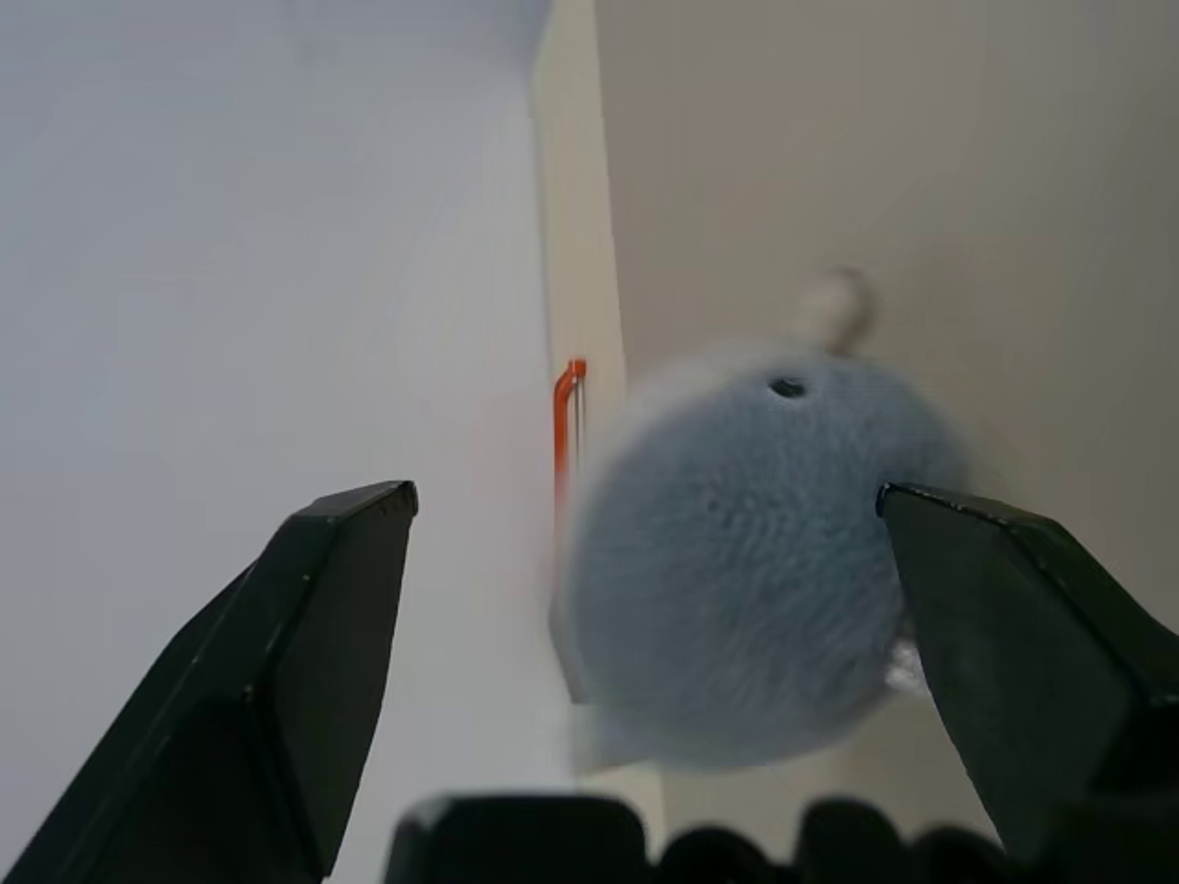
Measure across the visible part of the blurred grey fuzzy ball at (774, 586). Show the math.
Actual size ≈ 6.2 cm
Endpoints: (654, 378), (854, 724)
Apparent size = √((854 - 654)² + (724 - 378)²) = 400 px
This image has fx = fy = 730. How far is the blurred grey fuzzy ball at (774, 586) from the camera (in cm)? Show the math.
Depth = focal length × actual size / apparent size = 730 × 6.2 / 400 = 11.3 cm
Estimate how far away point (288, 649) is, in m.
0.063
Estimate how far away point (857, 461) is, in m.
0.109
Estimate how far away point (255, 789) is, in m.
0.063
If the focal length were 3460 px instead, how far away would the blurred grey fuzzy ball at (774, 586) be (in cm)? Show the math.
Depth = focal length × actual size / apparent size = 3460 × 6.2 / 400 = 53.6 cm
